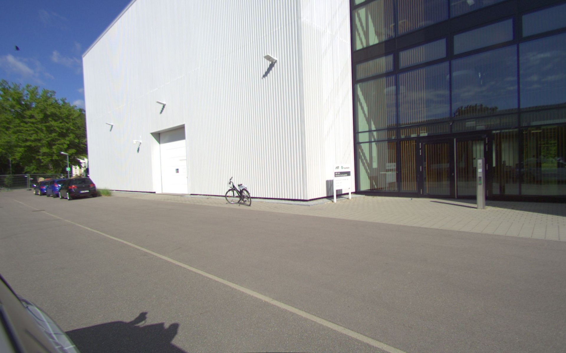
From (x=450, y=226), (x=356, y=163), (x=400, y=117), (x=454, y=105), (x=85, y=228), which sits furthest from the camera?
(x=356, y=163)

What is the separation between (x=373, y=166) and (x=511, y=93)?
22.3 ft

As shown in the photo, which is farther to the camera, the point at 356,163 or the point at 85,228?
the point at 356,163

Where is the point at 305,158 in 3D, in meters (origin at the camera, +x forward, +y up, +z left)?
(11.69, 0.67, -1.08)

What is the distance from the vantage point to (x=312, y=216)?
8631mm

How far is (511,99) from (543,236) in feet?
22.4

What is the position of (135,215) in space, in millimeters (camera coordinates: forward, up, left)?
(11255, -1479, 5483)

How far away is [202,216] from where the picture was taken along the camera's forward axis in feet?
32.6

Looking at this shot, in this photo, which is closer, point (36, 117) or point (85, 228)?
point (85, 228)

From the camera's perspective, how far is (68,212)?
13783 millimetres

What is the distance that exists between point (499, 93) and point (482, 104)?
590 millimetres

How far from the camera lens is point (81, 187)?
2040 cm

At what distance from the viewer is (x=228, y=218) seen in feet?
30.1

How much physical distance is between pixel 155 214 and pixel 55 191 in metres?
17.9

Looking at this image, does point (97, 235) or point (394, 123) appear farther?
point (394, 123)

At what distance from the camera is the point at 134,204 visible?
49.3 feet

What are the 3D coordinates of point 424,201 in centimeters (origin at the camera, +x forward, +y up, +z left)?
(1065, -93, -528)

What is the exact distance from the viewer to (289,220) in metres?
8.22

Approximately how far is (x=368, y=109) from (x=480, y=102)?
172 inches

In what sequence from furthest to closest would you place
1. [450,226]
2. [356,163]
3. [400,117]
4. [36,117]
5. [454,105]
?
[36,117] → [356,163] → [400,117] → [454,105] → [450,226]

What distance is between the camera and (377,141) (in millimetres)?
16455

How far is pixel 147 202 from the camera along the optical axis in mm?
15722

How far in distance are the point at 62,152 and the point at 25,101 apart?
30.6 ft
